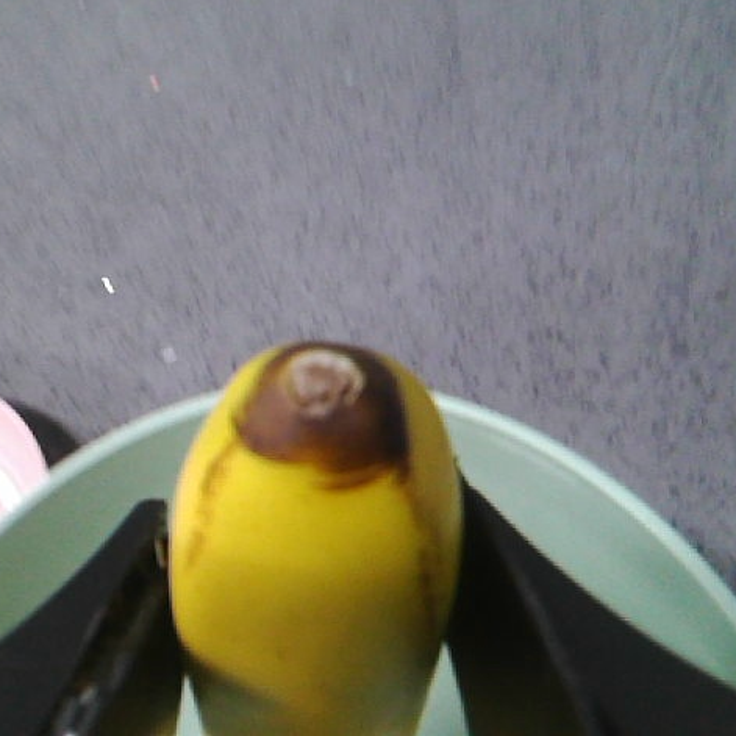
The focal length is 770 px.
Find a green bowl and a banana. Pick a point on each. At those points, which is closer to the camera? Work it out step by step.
Green bowl: at (600, 533), depth ≈ 16.5 cm
Banana: at (319, 518), depth ≈ 7.7 cm
Depths: 7.7 < 16.5
Answer: banana
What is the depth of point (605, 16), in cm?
40.4
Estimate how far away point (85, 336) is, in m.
0.365
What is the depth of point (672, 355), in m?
0.283
